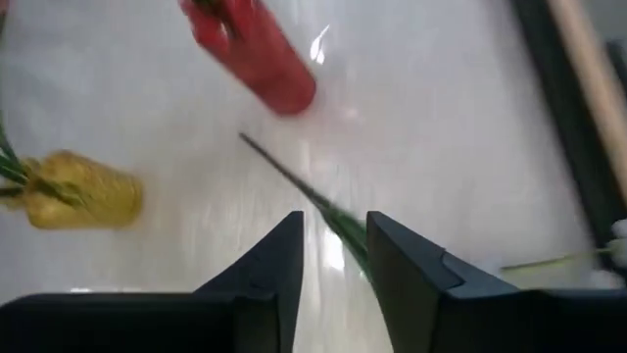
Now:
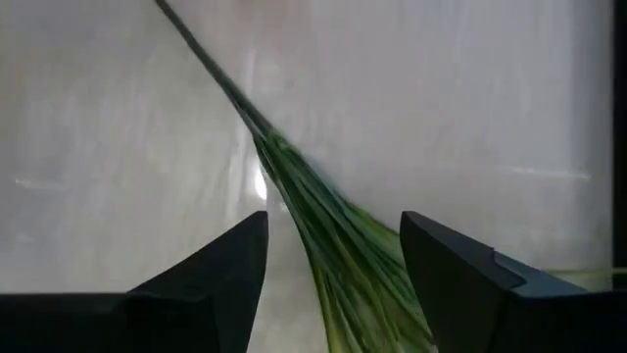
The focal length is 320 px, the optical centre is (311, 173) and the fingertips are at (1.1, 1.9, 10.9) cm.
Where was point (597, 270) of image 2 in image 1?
[576, 255]
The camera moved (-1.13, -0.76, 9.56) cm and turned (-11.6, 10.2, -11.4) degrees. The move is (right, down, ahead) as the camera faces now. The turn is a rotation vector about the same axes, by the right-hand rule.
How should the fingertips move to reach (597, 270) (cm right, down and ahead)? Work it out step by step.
In image 1: (576, 255)
Lens distortion: small
Corrected for the turn = (576, 255) rotated by (11.6, -10.2, 11.4) degrees = (472, 221)
Parallax in x = 472 - 597 = -125 px
Pixels from centre = 472 - 311 = 161 px
Depth = (focal length * move right - pixels from centre * move ahead) / parallax = (320 * (-1.13) - 161 * 9.56) / (-125) = (-361.6 - 1539.16) / (-125) = -1900.76 / (-125) = 15.2 cm
Right of the camera ~ 13.8 cm
Down from the camera ~ 4.7 cm
From the fingertips = (right, down, depth) - fingertips = (13.8, 4.7, 15.2) - (1.1, 1.9, 10.9) = (12.7, 2.8, 4.3) cm
Would closing now pinch that exact spot? no
